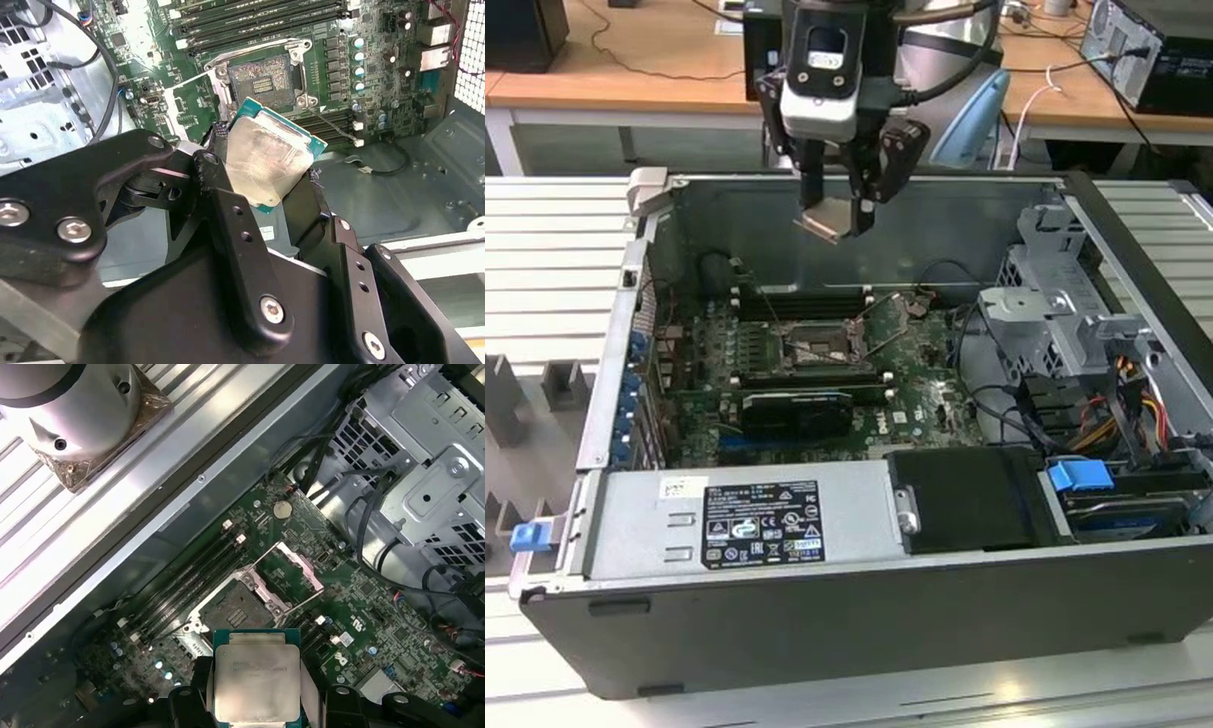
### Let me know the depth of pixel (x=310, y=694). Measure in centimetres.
13.0

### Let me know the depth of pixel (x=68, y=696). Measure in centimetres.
25.9

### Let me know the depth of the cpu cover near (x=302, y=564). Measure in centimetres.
31.6

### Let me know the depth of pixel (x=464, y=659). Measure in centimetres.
31.6

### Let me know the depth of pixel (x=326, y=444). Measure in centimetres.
34.1

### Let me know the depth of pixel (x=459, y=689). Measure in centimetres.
31.5

